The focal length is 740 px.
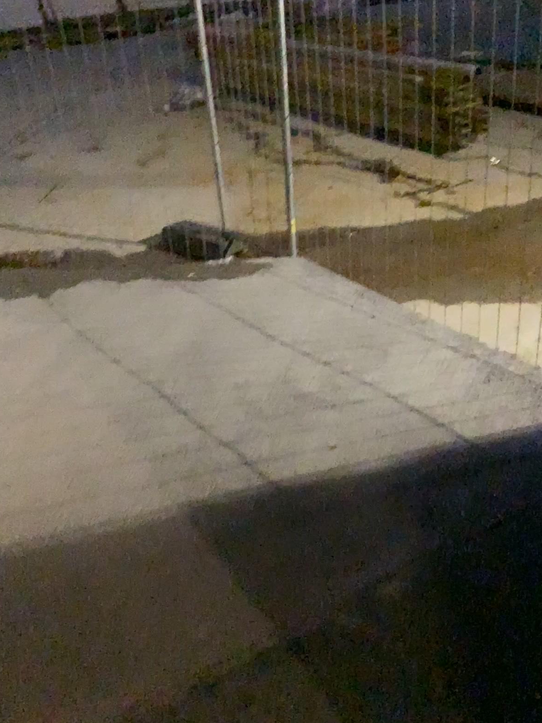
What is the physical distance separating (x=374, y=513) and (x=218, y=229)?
2.69m

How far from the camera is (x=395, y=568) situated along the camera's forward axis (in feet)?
6.27

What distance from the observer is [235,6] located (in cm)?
410

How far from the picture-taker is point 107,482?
2.45 metres

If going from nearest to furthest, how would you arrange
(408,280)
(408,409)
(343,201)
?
(408,409), (408,280), (343,201)

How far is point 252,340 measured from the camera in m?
3.35

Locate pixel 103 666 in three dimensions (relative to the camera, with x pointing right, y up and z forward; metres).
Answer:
(-0.39, -0.72, 1.73)

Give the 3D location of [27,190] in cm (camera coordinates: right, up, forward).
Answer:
(-147, 103, 446)

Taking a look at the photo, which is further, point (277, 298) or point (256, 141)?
point (256, 141)

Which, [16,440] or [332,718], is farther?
[16,440]

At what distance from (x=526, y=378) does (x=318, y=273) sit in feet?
5.24

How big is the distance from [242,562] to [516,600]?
28.2 inches

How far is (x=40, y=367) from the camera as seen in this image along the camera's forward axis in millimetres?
3353

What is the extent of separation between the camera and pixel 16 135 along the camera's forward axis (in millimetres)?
4342

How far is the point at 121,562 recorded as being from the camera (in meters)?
2.07

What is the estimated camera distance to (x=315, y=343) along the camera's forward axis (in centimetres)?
323

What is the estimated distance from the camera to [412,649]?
5.49ft

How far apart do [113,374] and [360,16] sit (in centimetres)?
189

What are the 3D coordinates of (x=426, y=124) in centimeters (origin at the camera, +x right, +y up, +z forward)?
(67, 102, 318)

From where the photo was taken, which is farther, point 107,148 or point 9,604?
point 107,148

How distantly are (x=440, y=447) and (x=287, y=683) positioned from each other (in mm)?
1024

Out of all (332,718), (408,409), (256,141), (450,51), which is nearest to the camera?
(332,718)

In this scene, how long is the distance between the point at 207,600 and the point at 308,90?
2737 millimetres
